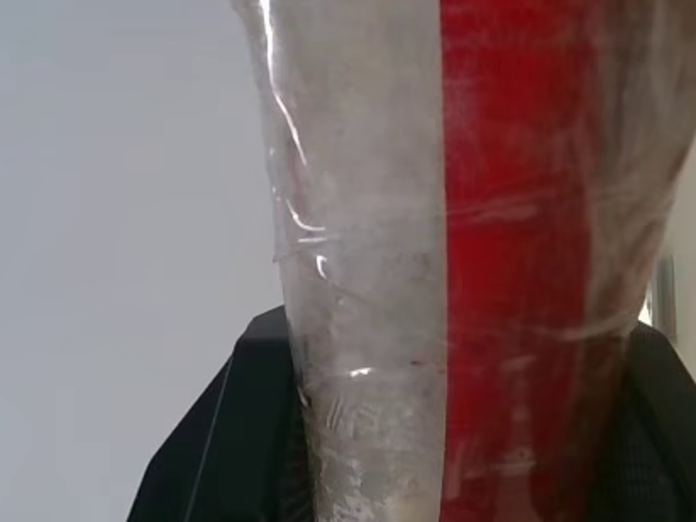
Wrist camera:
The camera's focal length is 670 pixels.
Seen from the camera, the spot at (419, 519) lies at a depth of 0.073 meters.
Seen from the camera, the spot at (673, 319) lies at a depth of 0.439 meters.
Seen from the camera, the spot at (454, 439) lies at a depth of 0.067 meters.
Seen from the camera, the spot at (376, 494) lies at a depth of 0.073 meters.
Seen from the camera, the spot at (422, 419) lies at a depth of 0.067 meters.
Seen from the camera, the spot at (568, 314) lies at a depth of 0.062 meters.
